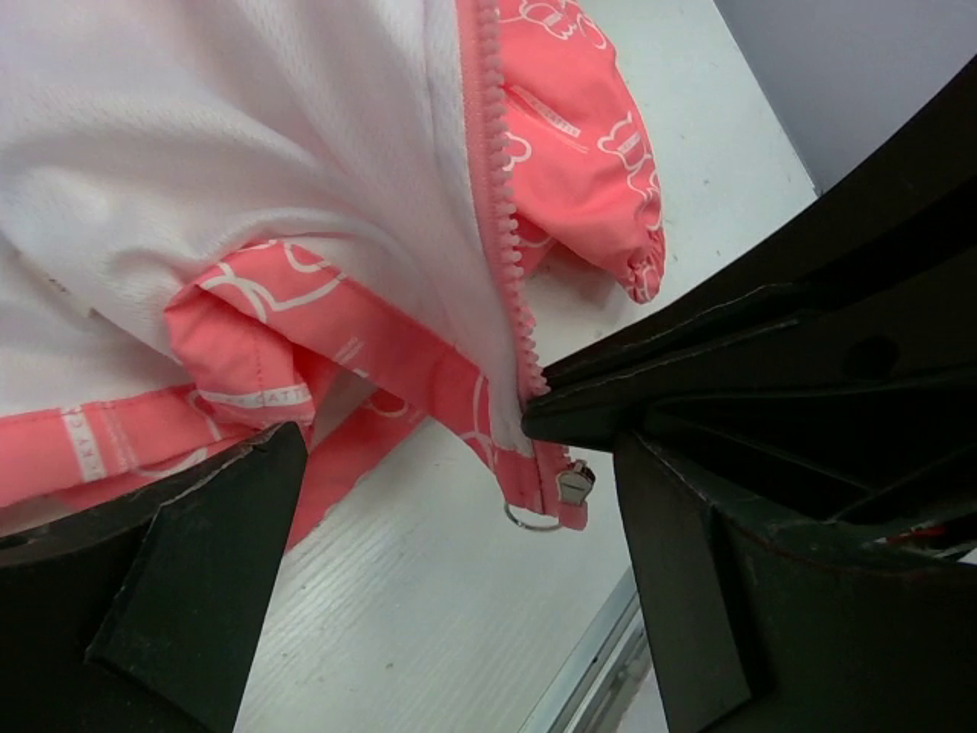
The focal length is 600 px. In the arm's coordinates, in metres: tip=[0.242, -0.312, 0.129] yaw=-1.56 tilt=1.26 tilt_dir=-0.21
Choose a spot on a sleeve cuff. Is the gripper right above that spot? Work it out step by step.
Sleeve cuff: pixel (644, 274)
Spot straight below the gripper: (310, 483)
Error right in the picture ~ 0.158 m
Error up in the picture ~ 0.118 m
Picture right, in the arm's axes = (cos(yaw), sin(yaw)) = (cos(-1.56), sin(-1.56)) = (0.011, -1.000)
Picture up, in the arm's axes = (-sin(yaw), cos(yaw)) = (1.000, 0.011)
Move = error right * picture right + error up * picture up = 0.158 * (0.011, -1.000) + 0.118 * (1.000, 0.011) = (0.120, -0.157) m
New position = tip + move = (0.242, -0.312) + (0.120, -0.157) = (0.362, -0.469) m
Distance to move = sqrt(0.120**2 + (-0.157)**2) = 0.198 m
Lined up (within 0.02 m)? 0.198 >= 0.02, so no
